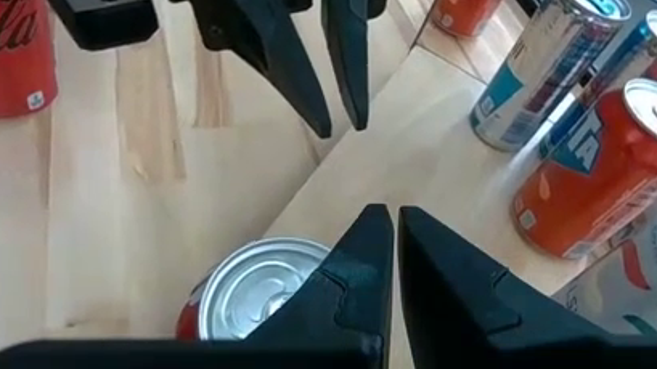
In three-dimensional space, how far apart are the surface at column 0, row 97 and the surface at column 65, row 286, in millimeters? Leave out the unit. 135
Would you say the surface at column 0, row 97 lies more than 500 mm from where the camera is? no
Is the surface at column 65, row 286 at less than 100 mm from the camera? no
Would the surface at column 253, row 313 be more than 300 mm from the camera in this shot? no
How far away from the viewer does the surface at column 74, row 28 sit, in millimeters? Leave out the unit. 205
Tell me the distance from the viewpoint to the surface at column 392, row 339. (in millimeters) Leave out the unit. 299
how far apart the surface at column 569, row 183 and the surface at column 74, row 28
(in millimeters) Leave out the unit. 280
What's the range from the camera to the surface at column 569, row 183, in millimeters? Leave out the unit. 317
